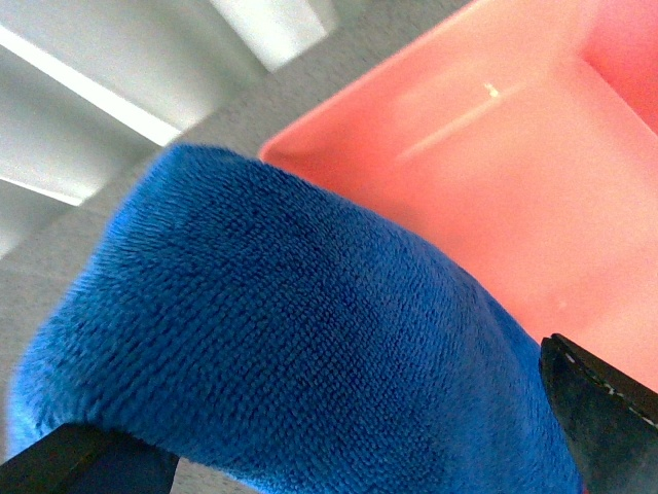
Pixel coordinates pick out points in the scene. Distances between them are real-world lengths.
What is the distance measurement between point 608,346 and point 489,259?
90 millimetres

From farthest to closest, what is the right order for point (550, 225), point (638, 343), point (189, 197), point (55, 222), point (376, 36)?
point (55, 222)
point (376, 36)
point (550, 225)
point (638, 343)
point (189, 197)

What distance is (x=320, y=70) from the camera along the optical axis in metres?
0.406

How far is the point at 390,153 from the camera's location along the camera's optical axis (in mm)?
329

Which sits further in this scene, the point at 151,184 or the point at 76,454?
the point at 151,184

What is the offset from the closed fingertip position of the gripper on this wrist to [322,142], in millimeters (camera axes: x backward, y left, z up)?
(-187, 13, 99)

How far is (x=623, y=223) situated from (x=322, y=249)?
0.258 m

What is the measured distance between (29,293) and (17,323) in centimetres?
3.9

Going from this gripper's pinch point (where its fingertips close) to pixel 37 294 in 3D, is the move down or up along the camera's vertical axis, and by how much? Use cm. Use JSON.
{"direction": "down", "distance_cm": 3.2}

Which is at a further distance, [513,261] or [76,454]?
[513,261]

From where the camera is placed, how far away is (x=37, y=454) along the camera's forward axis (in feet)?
0.204

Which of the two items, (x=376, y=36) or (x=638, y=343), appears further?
(x=376, y=36)

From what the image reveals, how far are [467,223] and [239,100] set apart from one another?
285mm

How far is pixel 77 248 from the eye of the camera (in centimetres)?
50.4

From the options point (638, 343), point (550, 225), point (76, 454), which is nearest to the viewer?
point (76, 454)

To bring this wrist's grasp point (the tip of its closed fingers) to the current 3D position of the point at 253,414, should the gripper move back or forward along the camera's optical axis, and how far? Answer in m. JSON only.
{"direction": "back", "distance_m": 0.024}

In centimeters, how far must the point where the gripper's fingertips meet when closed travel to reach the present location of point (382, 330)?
0.8

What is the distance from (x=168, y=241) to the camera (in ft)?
0.269

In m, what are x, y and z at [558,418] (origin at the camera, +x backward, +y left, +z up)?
(-0.092, -0.052, -0.038)

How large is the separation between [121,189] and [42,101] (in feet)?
0.398

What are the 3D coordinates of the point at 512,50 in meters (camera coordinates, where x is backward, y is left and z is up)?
(-0.278, -0.125, 0.138)

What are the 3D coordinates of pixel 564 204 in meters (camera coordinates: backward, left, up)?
(-0.285, -0.165, 0.033)

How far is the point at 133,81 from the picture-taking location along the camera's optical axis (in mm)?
383

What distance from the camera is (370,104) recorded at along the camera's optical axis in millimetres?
271

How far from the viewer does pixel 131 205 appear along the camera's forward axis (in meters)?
0.091

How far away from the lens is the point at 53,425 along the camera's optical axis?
0.067m

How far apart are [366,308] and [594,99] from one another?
0.954 ft
